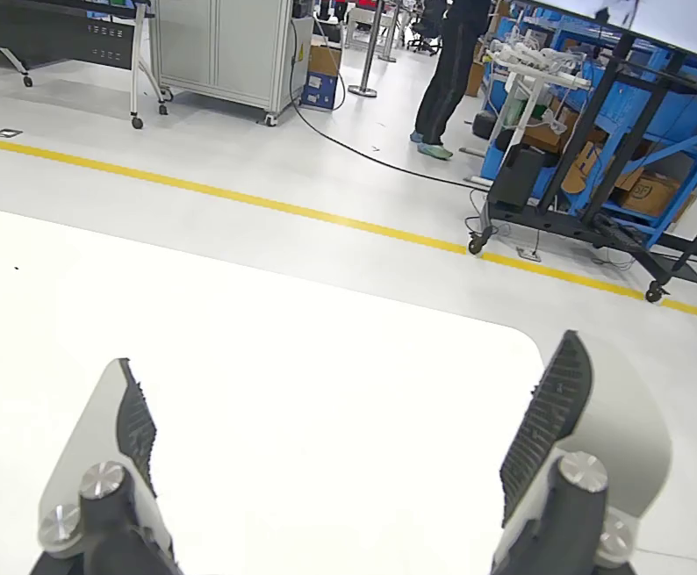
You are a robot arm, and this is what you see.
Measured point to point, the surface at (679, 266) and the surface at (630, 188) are 54 cm apart.
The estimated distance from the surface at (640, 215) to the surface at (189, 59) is 296 cm.
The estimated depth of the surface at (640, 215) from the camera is 250 cm.
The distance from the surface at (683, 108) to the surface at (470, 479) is 264 cm.
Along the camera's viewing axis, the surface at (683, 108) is 219 cm out.
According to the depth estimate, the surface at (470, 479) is 32 cm from the camera.
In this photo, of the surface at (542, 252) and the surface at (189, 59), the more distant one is the surface at (189, 59).
